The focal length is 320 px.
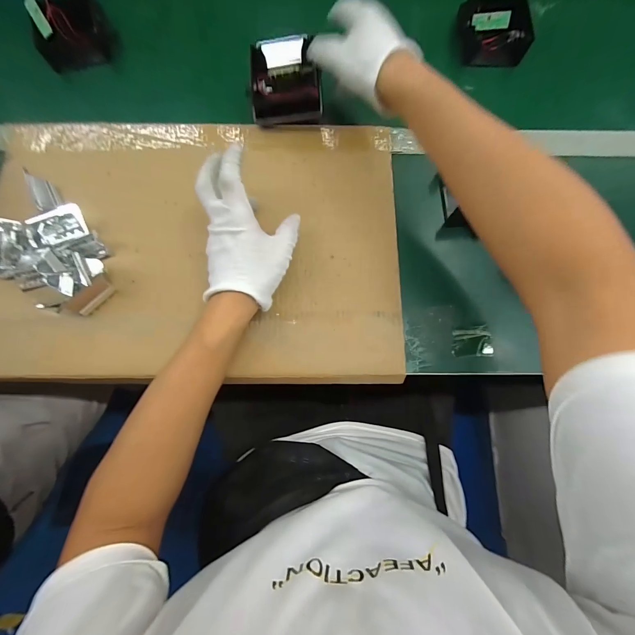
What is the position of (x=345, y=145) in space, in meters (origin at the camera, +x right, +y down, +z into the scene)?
(0.038, -0.235, 0.433)

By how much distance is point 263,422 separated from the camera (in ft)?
1.68

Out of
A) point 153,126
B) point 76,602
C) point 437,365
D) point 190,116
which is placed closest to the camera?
point 76,602

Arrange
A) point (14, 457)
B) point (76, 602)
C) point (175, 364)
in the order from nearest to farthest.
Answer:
point (76, 602) < point (175, 364) < point (14, 457)

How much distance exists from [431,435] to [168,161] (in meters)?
0.56

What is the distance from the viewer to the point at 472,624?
180 millimetres

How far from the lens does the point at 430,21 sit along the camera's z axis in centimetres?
50.4

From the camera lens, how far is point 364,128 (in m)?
0.43

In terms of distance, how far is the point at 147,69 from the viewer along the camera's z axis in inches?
21.75

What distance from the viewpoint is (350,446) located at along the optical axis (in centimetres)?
44.6

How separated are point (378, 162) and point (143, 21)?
47.6 cm

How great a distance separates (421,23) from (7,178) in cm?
64.8

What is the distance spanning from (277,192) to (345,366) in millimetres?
236

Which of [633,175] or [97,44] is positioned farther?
[633,175]

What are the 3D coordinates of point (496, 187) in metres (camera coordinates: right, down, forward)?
(0.152, -0.110, 0.268)

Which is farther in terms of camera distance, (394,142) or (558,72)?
(558,72)

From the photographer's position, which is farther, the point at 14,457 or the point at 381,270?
the point at 14,457

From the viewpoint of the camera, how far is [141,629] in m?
0.23

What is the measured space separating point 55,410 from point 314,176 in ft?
1.81

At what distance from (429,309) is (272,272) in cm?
19.8

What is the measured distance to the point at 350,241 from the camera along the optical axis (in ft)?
1.31

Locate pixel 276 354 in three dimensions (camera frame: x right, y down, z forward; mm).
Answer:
(-48, 43, 369)

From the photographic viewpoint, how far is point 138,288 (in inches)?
15.39
